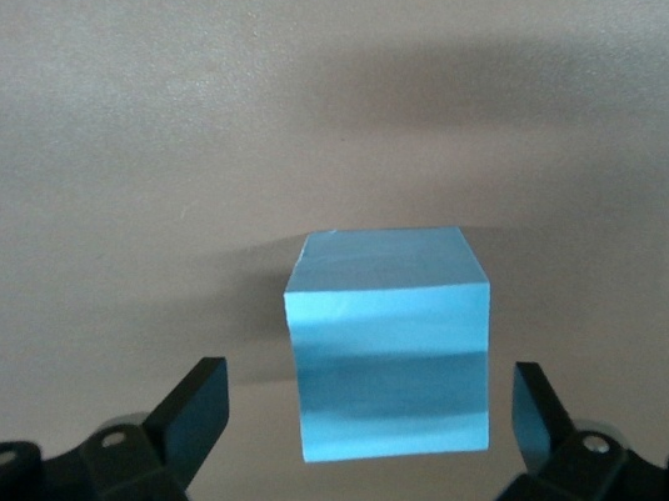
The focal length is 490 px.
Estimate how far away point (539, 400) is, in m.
0.13
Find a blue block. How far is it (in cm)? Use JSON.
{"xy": [388, 306], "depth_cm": 14.1}
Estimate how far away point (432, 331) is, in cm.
14.4
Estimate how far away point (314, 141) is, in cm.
18.5
